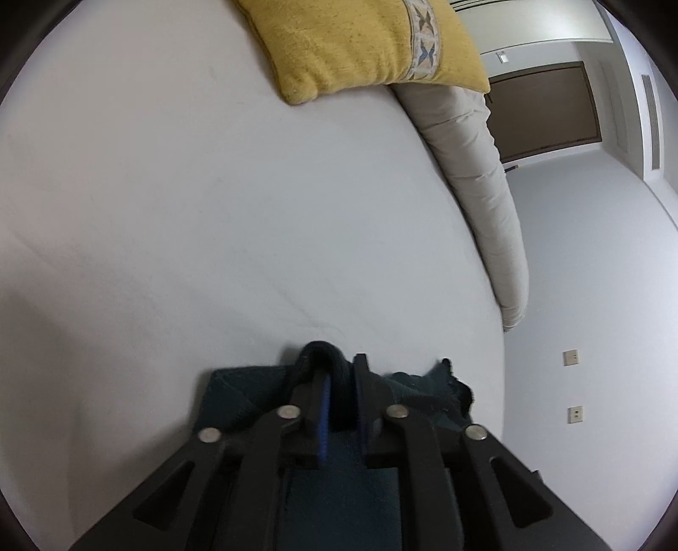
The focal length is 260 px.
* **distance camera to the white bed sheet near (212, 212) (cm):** 9.7
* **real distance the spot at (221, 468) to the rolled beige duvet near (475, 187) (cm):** 56.9
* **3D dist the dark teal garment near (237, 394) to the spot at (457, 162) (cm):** 52.2
